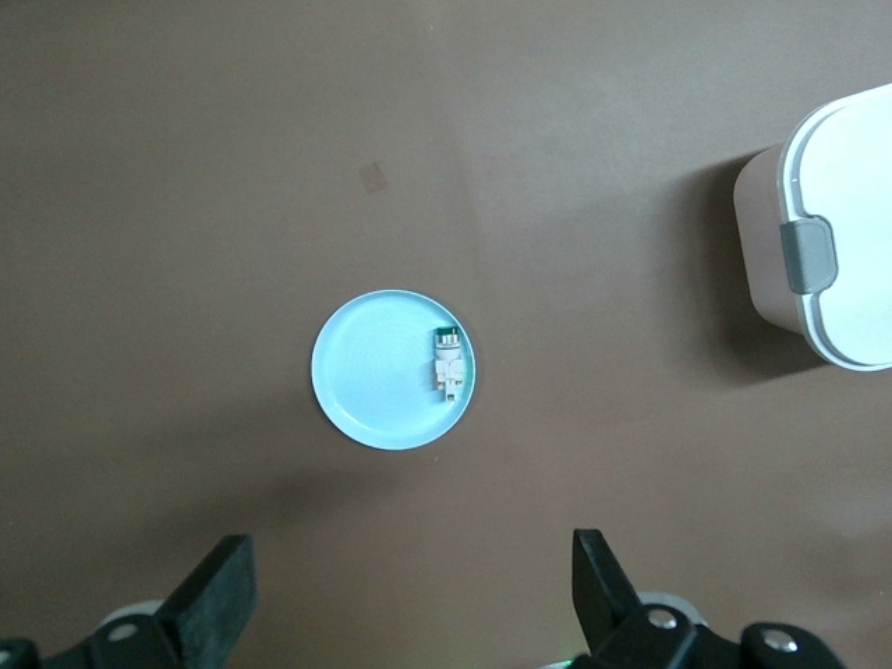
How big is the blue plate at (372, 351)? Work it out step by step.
Physical size ≈ 18.4 cm
Edge pixels: (312, 370), (474, 370)
Apparent size = 474 - 312 = 162 px
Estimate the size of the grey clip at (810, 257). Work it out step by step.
Physical size ≈ 6.3 cm
Edge pixels: (803, 219), (816, 291)
Apparent size = √((816 - 803)² + (291 - 219)²) = 73 px
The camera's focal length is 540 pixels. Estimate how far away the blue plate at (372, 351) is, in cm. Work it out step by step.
Depth = focal length · physical size / apparent size = 540 · 18.4 / 162 = 61.3 cm
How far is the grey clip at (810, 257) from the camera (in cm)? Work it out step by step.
Depth = focal length · physical size / apparent size = 540 · 6.3 / 73 = 46.6 cm
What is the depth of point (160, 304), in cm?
61.1
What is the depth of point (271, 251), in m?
0.603
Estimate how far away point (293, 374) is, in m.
0.625
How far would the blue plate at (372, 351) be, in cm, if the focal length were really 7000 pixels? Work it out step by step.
Depth = focal length · physical size / apparent size = 7000 · 18.4 / 162 = 795.1 cm
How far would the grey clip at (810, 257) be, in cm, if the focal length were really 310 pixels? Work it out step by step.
Depth = focal length · physical size / apparent size = 310 · 6.3 / 73 = 26.8 cm
